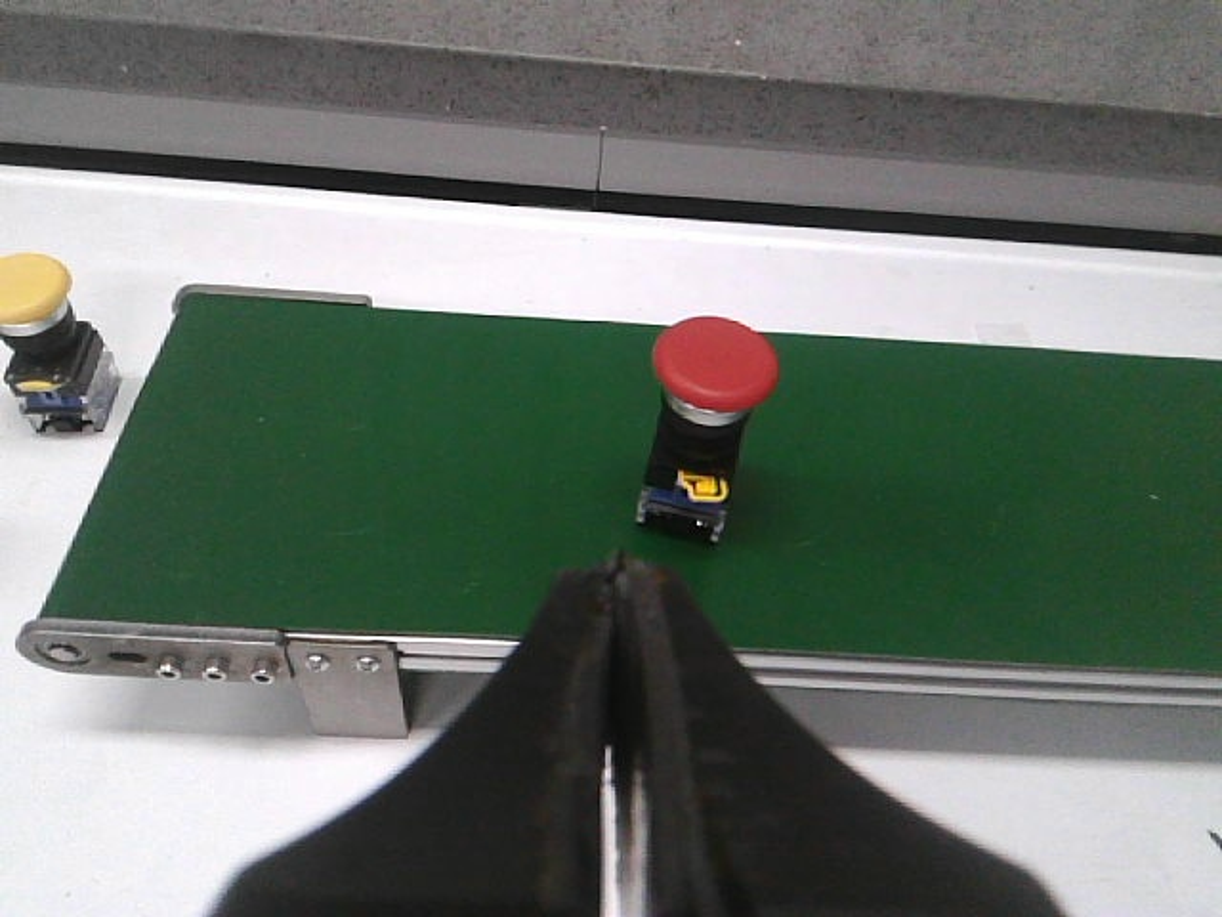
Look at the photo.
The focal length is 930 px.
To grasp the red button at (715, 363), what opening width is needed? 1.5 inches
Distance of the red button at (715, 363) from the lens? 11.2 inches
